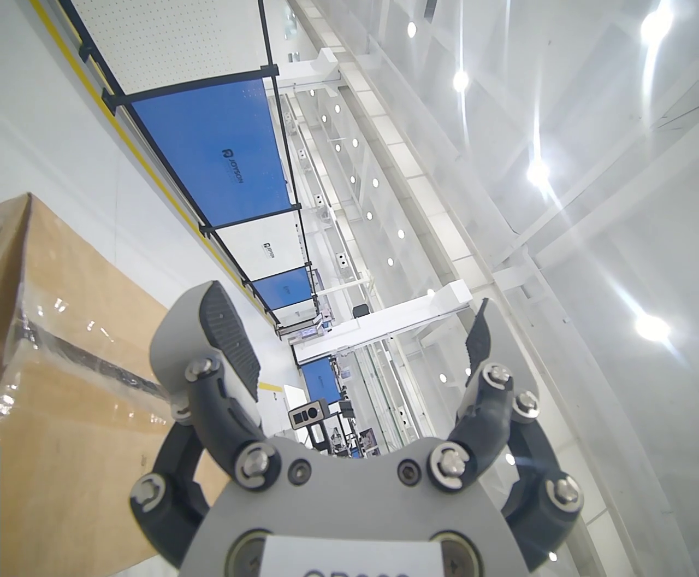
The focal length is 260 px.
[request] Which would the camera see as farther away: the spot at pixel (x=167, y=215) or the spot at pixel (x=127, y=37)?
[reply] I think the spot at pixel (x=167, y=215).
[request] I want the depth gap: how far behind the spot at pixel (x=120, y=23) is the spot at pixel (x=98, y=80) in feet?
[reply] Approximately 0.8 ft.
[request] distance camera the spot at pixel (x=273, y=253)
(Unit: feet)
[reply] Estimated at 12.1 ft.
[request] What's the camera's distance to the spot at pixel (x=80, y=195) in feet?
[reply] 4.1 ft or so.
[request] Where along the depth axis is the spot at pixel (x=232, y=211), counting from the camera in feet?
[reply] Its depth is about 9.2 ft.
